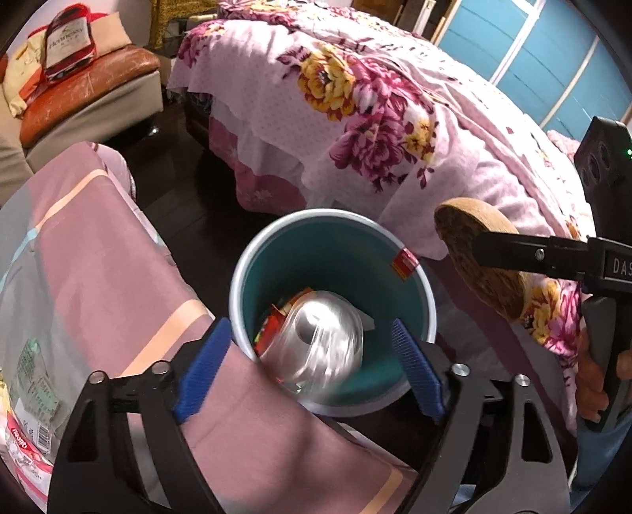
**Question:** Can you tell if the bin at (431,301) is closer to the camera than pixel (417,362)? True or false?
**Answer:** false

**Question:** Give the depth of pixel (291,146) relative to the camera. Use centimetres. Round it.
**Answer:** 38 centimetres

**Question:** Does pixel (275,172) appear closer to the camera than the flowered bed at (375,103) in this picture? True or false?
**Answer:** false

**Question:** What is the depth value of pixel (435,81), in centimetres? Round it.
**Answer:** 29 centimetres

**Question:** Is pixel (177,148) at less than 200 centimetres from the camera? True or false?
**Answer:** true

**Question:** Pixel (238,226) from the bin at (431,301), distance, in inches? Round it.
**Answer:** 27 inches

